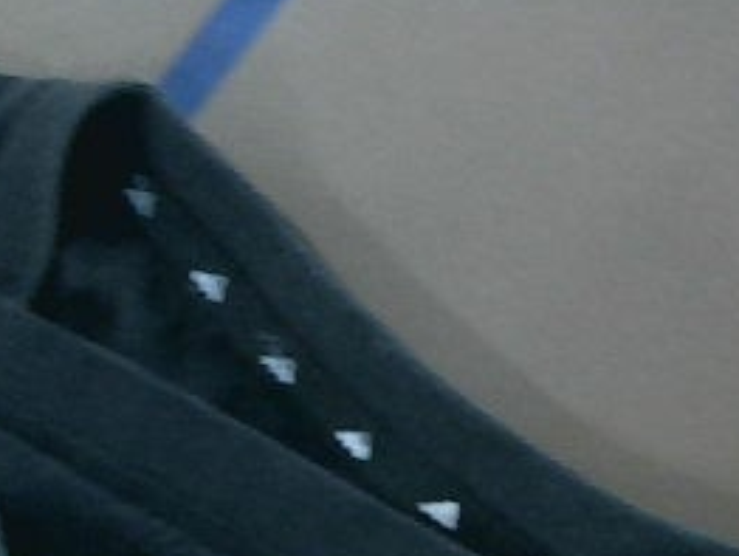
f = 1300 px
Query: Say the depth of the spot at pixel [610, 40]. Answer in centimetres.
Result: I'd say 23 centimetres.
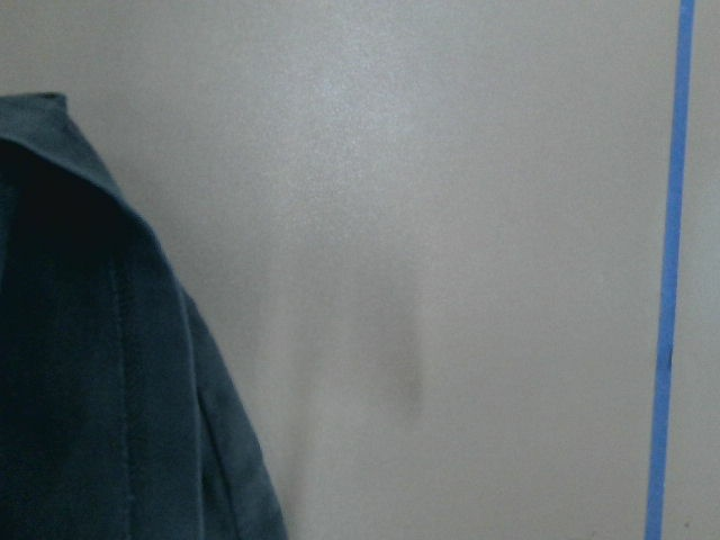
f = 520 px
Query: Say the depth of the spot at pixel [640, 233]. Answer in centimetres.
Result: I'd say 25 centimetres.
